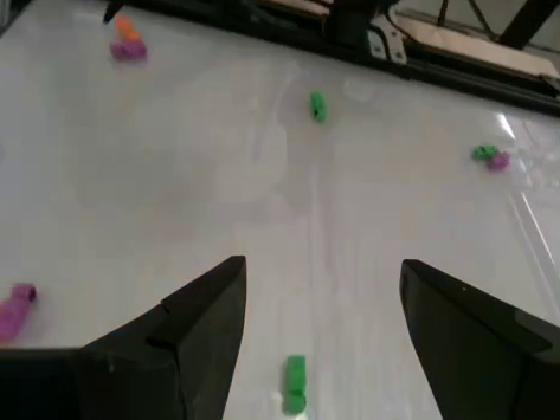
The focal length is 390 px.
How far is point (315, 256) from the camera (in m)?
0.318
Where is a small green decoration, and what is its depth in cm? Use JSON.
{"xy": [319, 108], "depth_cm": 41.9}
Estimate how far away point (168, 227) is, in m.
0.298
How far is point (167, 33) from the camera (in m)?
0.442
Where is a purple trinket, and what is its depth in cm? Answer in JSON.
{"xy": [14, 308], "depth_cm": 22.5}
